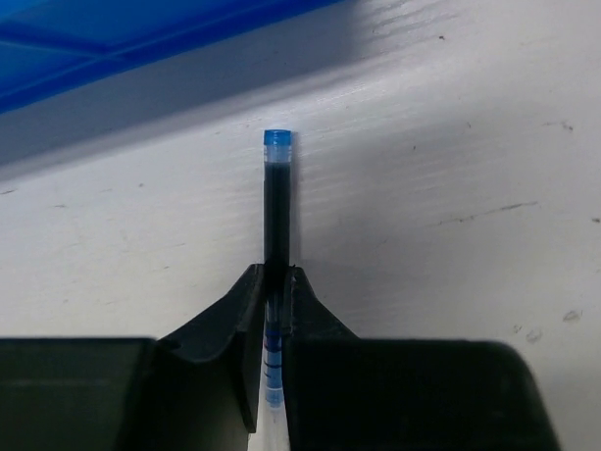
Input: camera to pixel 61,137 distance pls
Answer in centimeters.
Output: 14.9 centimeters
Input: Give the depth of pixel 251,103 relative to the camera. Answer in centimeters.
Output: 13.7 centimeters
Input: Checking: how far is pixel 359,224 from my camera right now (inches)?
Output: 5.8 inches
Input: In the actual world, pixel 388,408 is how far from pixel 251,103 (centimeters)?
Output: 12.4 centimeters
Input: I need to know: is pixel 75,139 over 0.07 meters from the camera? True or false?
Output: true
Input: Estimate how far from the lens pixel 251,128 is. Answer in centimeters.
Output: 14.0 centimeters
